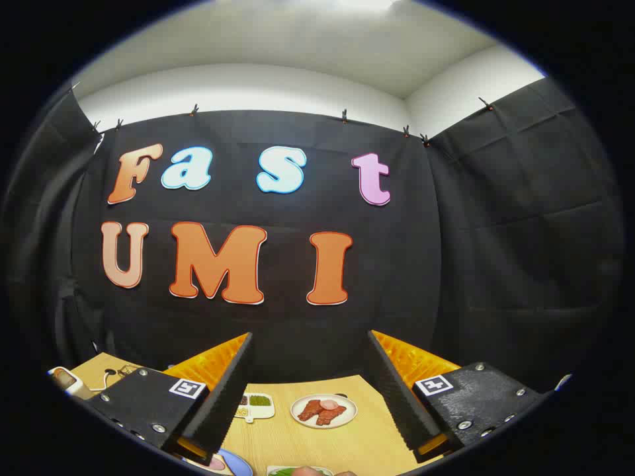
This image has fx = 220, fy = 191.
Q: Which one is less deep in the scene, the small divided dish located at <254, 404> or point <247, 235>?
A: small divided dish located at <254, 404>
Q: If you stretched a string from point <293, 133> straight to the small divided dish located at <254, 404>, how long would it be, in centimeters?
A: 121.0
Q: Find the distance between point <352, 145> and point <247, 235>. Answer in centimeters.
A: 66.1
